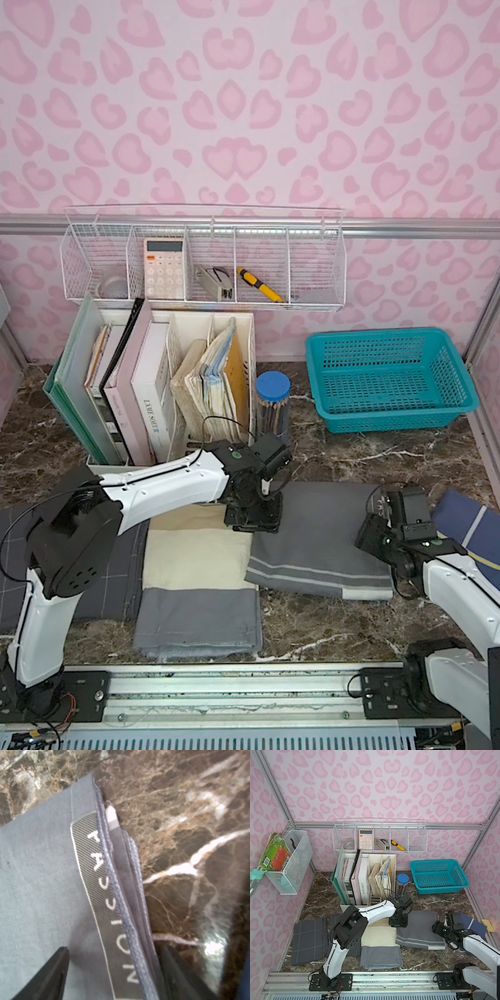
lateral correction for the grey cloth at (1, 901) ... left
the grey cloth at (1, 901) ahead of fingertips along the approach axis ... 31 mm
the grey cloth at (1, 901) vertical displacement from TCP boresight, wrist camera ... 18 mm up
